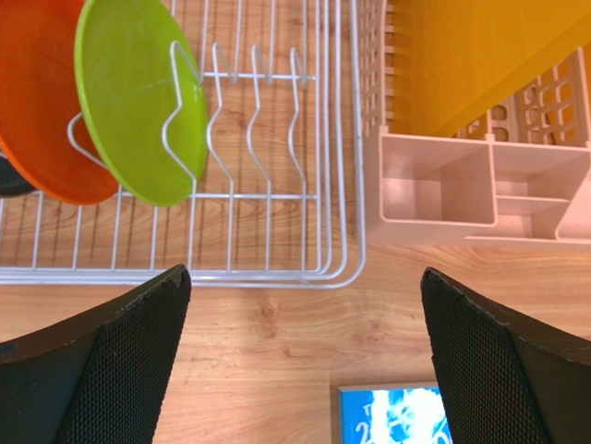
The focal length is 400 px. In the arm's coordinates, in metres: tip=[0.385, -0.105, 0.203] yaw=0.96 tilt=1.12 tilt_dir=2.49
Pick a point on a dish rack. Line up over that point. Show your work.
Dish rack: at (264, 230)
Where the gripper would land: (286, 302)
Error right in the image ≈ -0.021 m
Error up in the image ≈ 0.060 m
Image right, in the arm's axes = (cos(yaw), sin(yaw)) = (cos(0.96), sin(0.96)) = (0.574, 0.819)
Image up, in the arm's axes = (-sin(yaw), cos(yaw)) = (-0.819, 0.574)
Move = error right × image right + error up × image up = -0.021 × (0.574, 0.819) + 0.060 × (-0.819, 0.574) = (-0.061, 0.017) m
Goal = tip + move = (0.385, -0.105) + (-0.061, 0.017) = (0.324, -0.088) m
Length of the move = √((-0.061)² + 0.017²) = 0.063 m
Already lined up (within 0.02 m)? 0.063 ≥ 0.02, so no
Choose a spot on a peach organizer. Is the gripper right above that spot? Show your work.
Peach organizer: at (512, 184)
Where the gripper would land: (286, 302)
Error right in the image ≈ 0.206 m
Error up in the image ≈ 0.109 m
Image right, in the arm's axes = (cos(yaw), sin(yaw)) = (cos(0.96), sin(0.96)) = (0.574, 0.819)
Image up, in the arm's axes = (-sin(yaw), cos(yaw)) = (-0.819, 0.574)
Move = error right × image right + error up × image up = 0.206 × (0.574, 0.819) + 0.109 × (-0.819, 0.574) = (0.029, 0.231) m
Goal = tip + move = (0.385, -0.105) + (0.029, 0.231) = (0.414, 0.126) m
Length of the move = √(0.029² + 0.231²) = 0.233 m
Lined up (within 0.02 m)? 0.233 ≥ 0.02, so no
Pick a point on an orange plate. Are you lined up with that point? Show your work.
Orange plate: at (20, 34)
Where the gripper would land: (286, 302)
Error right in the image ≈ -0.173 m
Error up in the image ≈ 0.153 m
Image right, in the arm's axes = (cos(yaw), sin(yaw)) = (cos(0.96), sin(0.96)) = (0.574, 0.819)
Image up, in the arm's axes = (-sin(yaw), cos(yaw)) = (-0.819, 0.574)
Move = error right × image right + error up × image up = -0.173 × (0.574, 0.819) + 0.153 × (-0.819, 0.574) = (-0.225, -0.054) m
Goal = tip + move = (0.385, -0.105) + (-0.225, -0.054) = (0.160, -0.159) m
Length of the move = √((-0.225)² + (-0.054)²) = 0.231 m
Lined up (within 0.02 m)? 0.231 ≥ 0.02, so no
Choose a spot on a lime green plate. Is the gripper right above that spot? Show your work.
Lime green plate: at (127, 30)
Where the gripper would land: (286, 302)
Error right in the image ≈ -0.111 m
Error up in the image ≈ 0.166 m
Image right, in the arm's axes = (cos(yaw), sin(yaw)) = (cos(0.96), sin(0.96)) = (0.574, 0.819)
Image up, in the arm's axes = (-sin(yaw), cos(yaw)) = (-0.819, 0.574)
Move = error right × image right + error up × image up = -0.111 × (0.574, 0.819) + 0.166 × (-0.819, 0.574) = (-0.200, 0.004) m
Goal = tip + move = (0.385, -0.105) + (-0.200, 0.004) = (0.185, -0.101) m
Length of the move = √((-0.200)² + 0.004²) = 0.200 m
Lined up (within 0.02 m)? 0.200 ≥ 0.02, so no
